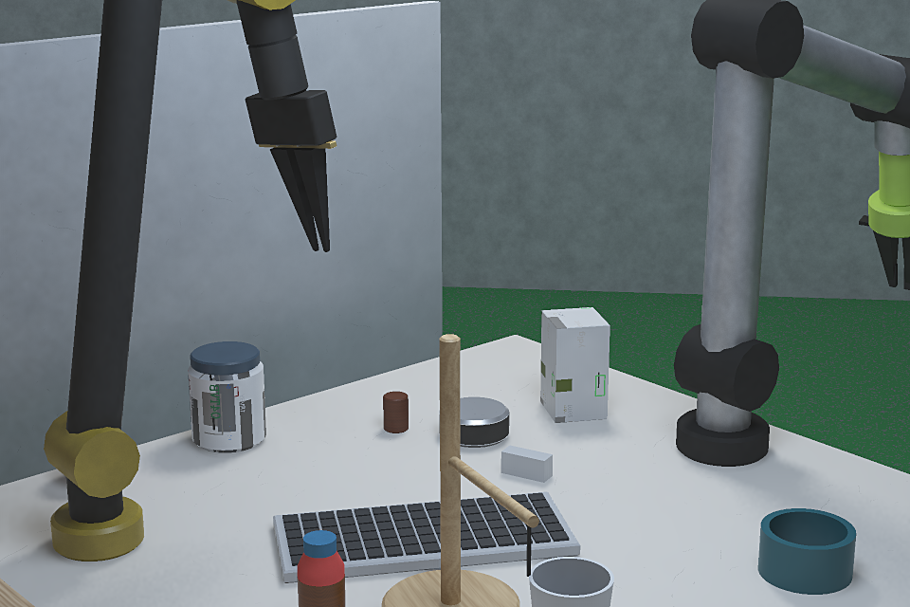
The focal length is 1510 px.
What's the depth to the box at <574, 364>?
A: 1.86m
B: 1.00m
A: 1.86m
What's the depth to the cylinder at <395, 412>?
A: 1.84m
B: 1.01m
A: 1.84m
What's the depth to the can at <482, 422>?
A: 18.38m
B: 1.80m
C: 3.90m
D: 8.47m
B: 1.80m
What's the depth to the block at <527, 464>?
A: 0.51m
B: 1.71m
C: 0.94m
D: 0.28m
B: 1.71m
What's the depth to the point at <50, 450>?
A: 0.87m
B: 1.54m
B: 1.54m
